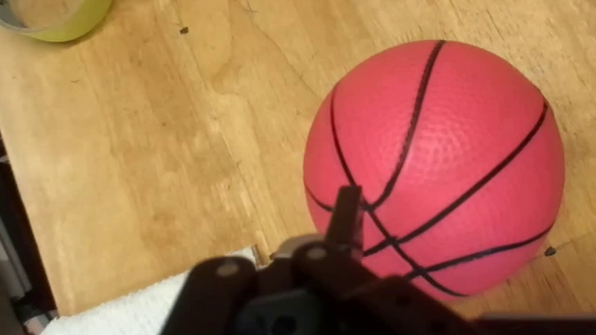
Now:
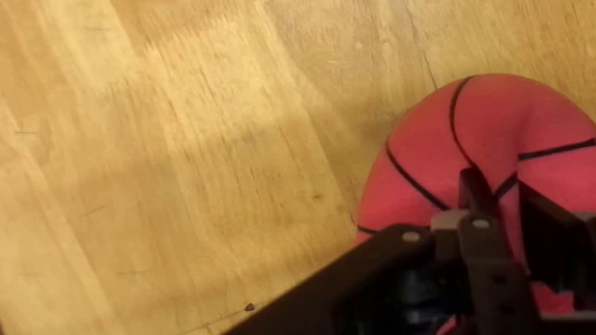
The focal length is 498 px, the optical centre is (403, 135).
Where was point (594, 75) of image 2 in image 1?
out of view
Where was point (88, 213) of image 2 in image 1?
hidden
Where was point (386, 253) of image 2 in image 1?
on the gripper
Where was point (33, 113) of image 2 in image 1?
[340, 66]
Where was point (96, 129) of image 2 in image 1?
hidden
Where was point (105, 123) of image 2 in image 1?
hidden
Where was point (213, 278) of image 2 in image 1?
hidden
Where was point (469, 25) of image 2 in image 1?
out of view
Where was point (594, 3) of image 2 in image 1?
out of view
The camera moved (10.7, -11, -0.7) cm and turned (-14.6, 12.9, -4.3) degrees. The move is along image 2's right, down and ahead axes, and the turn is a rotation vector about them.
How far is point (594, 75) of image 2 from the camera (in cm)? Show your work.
Same point in image 1: out of view, so can't triangulate
Estimated depth ≈ 29.7 cm
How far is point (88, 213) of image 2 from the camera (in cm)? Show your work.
Same point in image 1: hidden, so can't triangulate
Estimated depth ≈ 28.8 cm
